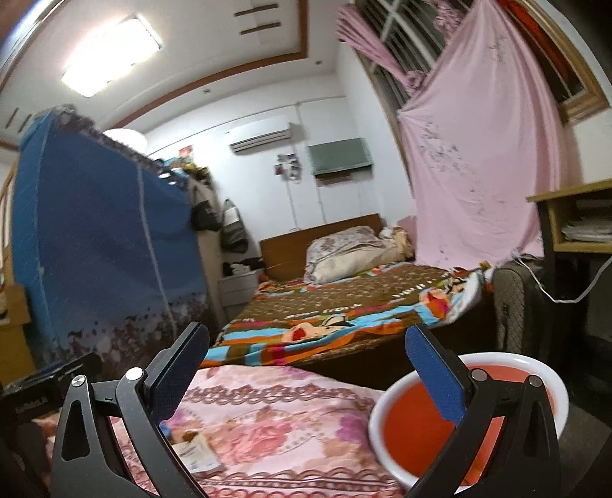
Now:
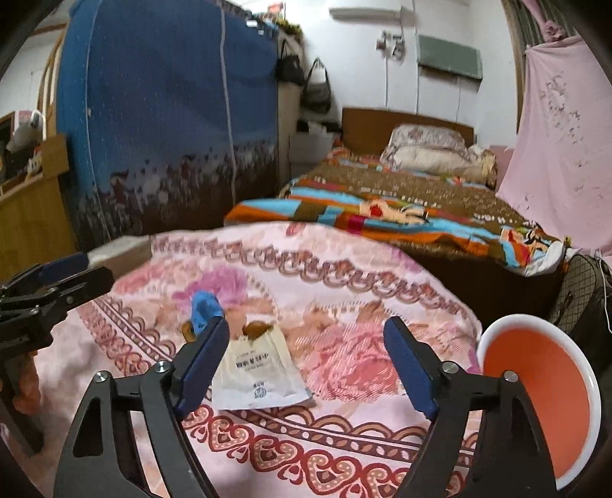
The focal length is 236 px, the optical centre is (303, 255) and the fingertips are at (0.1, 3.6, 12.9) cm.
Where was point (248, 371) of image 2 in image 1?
[187, 457]
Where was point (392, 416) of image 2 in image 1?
[271, 466]
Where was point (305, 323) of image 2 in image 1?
[220, 429]
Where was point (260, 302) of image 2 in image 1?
[194, 423]
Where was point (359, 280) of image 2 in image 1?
[255, 396]
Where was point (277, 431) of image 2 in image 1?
[205, 483]
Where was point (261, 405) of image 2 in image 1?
[194, 471]
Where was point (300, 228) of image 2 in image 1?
[215, 371]
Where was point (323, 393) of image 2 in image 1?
[231, 462]
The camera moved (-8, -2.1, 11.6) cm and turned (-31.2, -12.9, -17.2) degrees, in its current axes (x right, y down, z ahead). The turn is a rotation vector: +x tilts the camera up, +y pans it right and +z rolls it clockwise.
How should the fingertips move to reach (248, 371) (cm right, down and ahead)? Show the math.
Same point in image 1: (187, 457)
Lens distortion: too large to triangulate
Depth ≈ 14.9 cm
Right of the camera ≈ -3.8 cm
Down from the camera ≈ 8.2 cm
From the fingertips = (right, down, depth) − fingertips = (-3.8, 8.2, 14.9) − (0.1, 3.6, 12.9) = (-3.9, 4.6, 2.0) cm
Between the fingers? no
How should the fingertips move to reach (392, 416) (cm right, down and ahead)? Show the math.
Same point in image 1: (271, 466)
Lens distortion: too large to triangulate
Depth ≈ 11.0 cm
Right of the camera ≈ 5.4 cm
Down from the camera ≈ 9.6 cm
From the fingertips = (right, down, depth) − fingertips = (5.4, 9.6, 11.0) − (0.1, 3.6, 12.9) = (5.3, 6.0, -1.9) cm
Between the fingers? no
